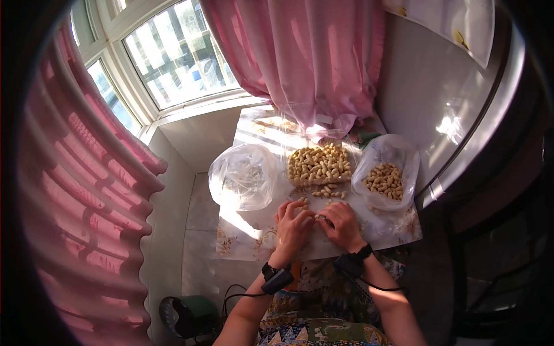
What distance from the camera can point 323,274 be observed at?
44.0 cm

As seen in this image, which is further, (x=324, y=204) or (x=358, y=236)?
(x=324, y=204)

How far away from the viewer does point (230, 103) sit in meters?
0.819

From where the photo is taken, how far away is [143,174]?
0.631 metres

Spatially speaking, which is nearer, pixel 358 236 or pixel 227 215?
pixel 358 236

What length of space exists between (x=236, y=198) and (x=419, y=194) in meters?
0.565

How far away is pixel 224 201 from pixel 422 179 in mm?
609

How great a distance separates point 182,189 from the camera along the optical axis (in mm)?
1043

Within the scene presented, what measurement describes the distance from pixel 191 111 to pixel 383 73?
967 millimetres

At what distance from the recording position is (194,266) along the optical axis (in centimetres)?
90.5

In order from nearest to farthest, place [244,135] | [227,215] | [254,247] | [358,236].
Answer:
[358,236]
[254,247]
[227,215]
[244,135]

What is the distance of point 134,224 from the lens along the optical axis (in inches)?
21.15

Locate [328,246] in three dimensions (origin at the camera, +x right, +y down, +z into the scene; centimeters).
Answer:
(10.4, 19.5, 40.8)

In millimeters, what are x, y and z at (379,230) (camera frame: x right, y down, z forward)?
(252, 167, 413)

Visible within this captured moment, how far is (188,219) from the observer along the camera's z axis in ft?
3.453

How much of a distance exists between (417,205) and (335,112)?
1.453 feet

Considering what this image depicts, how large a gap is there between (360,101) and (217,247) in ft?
2.406

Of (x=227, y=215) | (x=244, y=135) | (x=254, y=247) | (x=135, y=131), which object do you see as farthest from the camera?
(x=135, y=131)

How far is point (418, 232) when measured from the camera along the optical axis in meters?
0.386

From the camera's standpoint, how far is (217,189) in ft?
1.559

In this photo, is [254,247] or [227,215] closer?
[254,247]

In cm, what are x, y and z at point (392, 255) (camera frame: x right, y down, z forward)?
(31.3, 25.3, 40.7)

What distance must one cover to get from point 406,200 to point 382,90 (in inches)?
18.27
